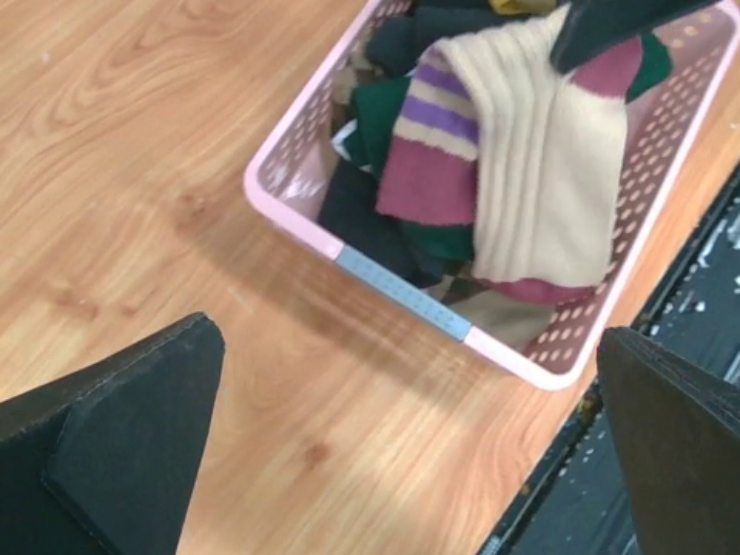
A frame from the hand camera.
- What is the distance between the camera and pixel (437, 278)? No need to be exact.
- 40 cm
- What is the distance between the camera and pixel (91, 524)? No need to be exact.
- 10 cm
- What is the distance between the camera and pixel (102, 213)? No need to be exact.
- 42 cm
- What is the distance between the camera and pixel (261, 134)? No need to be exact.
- 44 cm
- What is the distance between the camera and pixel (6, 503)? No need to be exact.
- 8 cm
